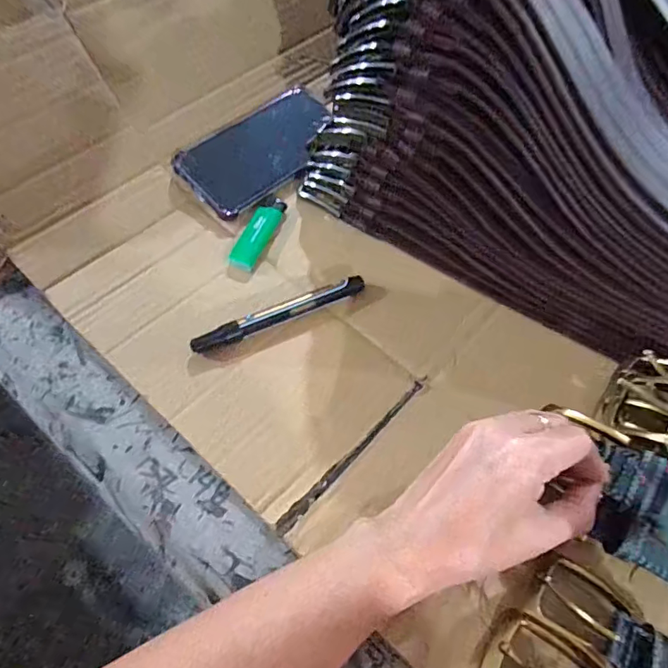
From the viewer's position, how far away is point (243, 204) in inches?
17.56

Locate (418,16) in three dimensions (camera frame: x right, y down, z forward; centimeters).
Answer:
(5.4, -20.1, 31.2)

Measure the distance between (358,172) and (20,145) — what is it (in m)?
0.26

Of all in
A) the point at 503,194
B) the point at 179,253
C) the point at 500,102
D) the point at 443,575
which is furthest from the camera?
the point at 179,253

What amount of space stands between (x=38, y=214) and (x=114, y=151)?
0.09m

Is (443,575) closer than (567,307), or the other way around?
(443,575)

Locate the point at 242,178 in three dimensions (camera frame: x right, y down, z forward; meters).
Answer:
(-0.085, -0.145, 0.457)

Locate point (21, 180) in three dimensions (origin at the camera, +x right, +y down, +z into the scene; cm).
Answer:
(-24.2, -11.9, 38.0)

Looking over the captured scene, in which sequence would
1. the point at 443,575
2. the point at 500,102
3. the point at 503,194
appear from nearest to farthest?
the point at 443,575, the point at 500,102, the point at 503,194

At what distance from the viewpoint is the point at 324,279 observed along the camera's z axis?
0.42m

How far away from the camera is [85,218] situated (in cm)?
41.6

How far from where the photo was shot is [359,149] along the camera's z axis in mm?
398

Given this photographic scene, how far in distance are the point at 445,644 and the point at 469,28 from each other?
1.191ft

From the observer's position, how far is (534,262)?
0.39m

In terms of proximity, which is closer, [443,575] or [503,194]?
[443,575]

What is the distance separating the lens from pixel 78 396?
34.9cm

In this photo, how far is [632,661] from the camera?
0.858 feet

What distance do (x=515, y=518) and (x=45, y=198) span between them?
1.333 feet

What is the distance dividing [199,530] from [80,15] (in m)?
0.41

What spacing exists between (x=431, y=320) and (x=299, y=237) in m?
0.14

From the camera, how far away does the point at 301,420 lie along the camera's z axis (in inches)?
13.39

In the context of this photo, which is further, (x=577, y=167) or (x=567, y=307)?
(x=567, y=307)

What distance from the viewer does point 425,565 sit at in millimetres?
241
